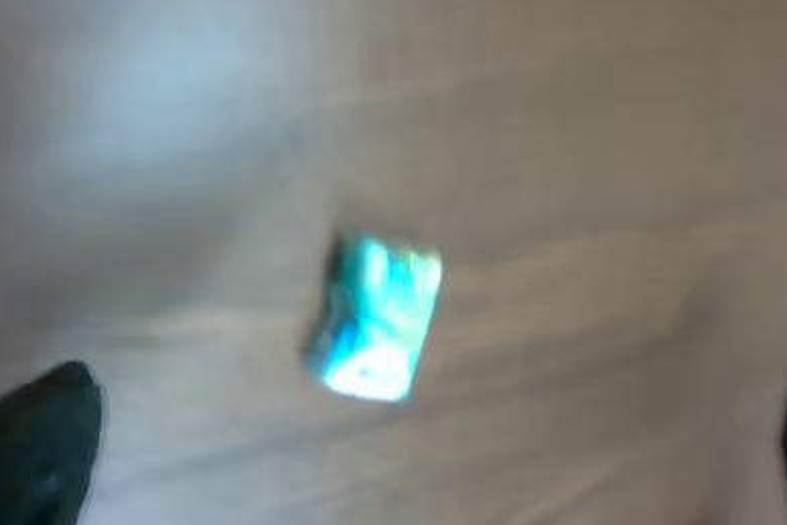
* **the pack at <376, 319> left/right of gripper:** left
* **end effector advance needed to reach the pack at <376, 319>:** 182 millimetres
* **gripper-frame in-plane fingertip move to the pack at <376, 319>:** left 22 millimetres; down 134 millimetres
